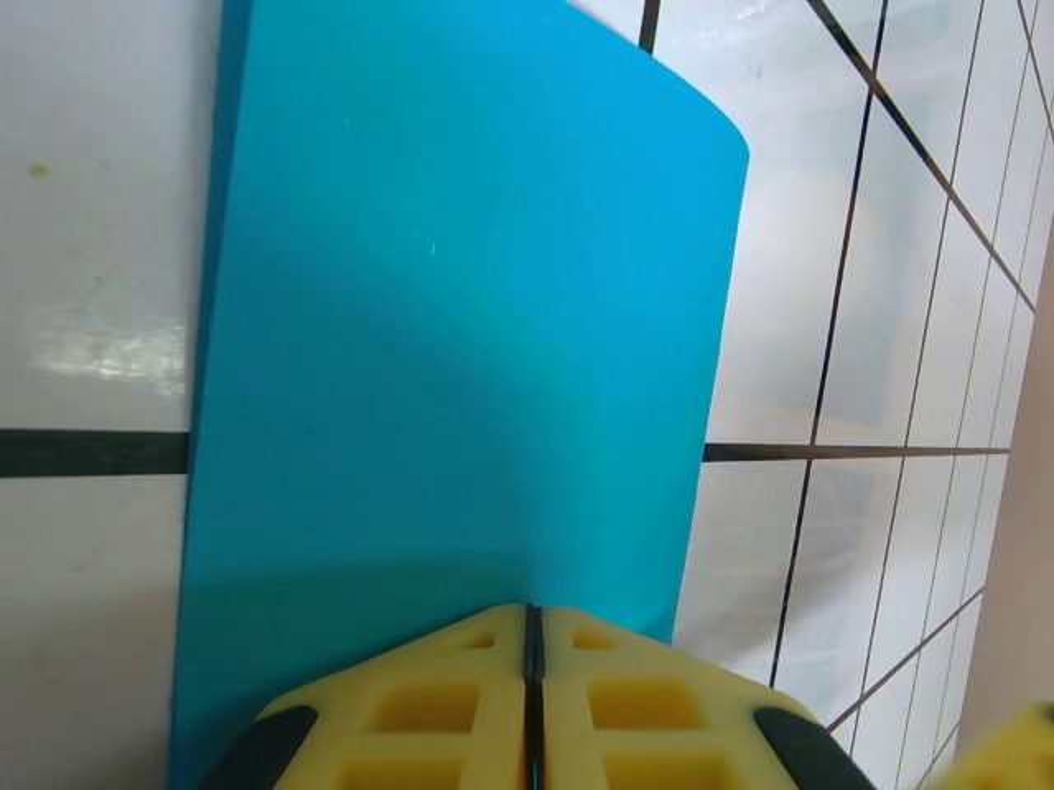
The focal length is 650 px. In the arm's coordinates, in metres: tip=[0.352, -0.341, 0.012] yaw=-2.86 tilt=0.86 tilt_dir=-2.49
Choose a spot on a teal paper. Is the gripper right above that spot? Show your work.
Teal paper: pixel (466, 305)
Spot straight below the gripper: (509, 623)
Error right in the image ~ -0.009 m
Error up in the image ~ 0.047 m
Image right, in the arm's axes = (cos(yaw), sin(yaw)) = (cos(-2.86), sin(-2.86)) = (-0.961, -0.278)
Image up, in the arm's axes = (-sin(yaw), cos(yaw)) = (0.278, -0.961)
Move = error right * image right + error up * image up = -0.009 * (-0.961, -0.278) + 0.047 * (0.278, -0.961) = (0.022, -0.043) m
Goal = tip + move = (0.352, -0.341) + (0.022, -0.043) = (0.374, -0.384) m
Distance to move = sqrt(0.022**2 + (-0.043)**2) = 0.048 m
Lined up (within 0.02 m)? 0.048 >= 0.02, so no
